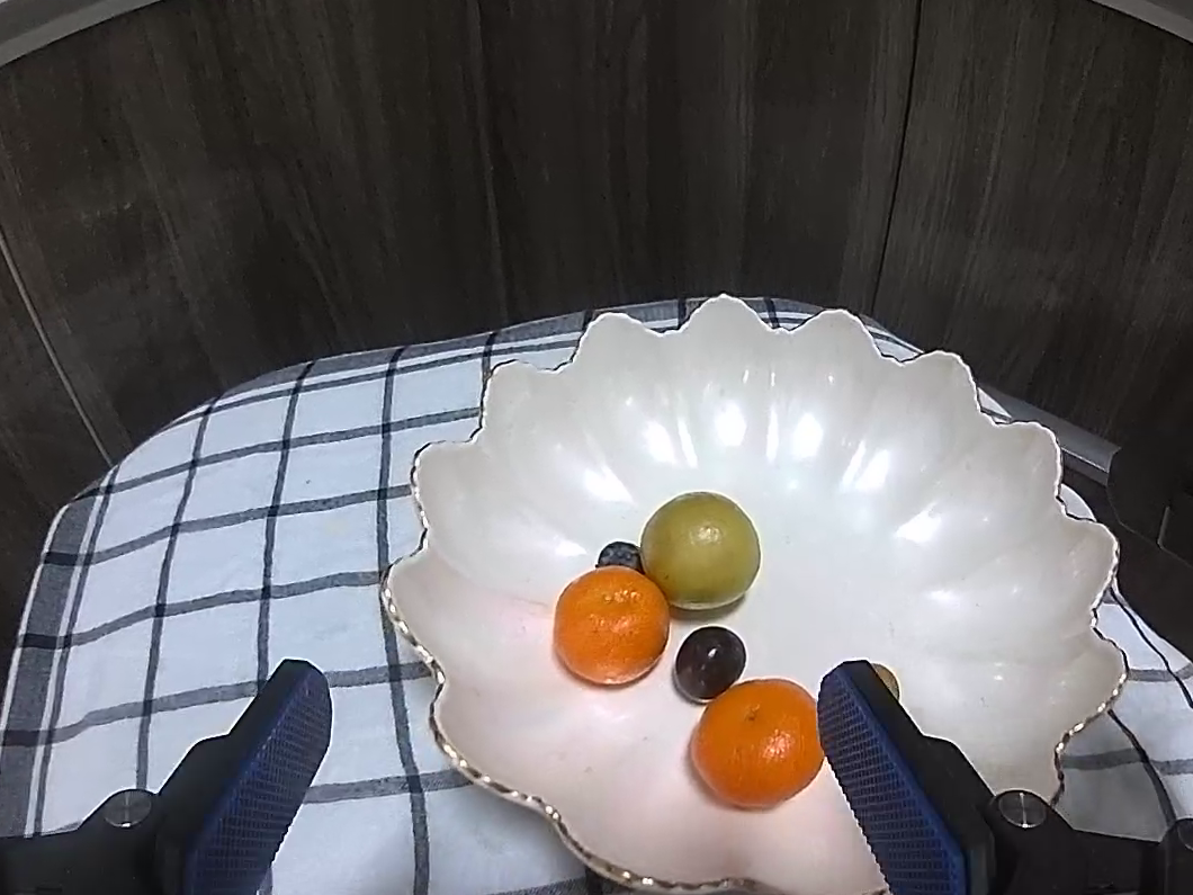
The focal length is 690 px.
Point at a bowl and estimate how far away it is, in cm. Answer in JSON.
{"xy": [975, 433], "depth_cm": 29.0}
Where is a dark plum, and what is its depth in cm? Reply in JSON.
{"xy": [709, 661], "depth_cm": 24.6}
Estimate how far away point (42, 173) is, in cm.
30.2
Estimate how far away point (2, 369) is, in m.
0.330
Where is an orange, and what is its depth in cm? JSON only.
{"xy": [615, 627], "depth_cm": 25.0}
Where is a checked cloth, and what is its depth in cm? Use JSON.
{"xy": [222, 528], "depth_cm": 33.9}
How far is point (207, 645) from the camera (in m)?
0.287
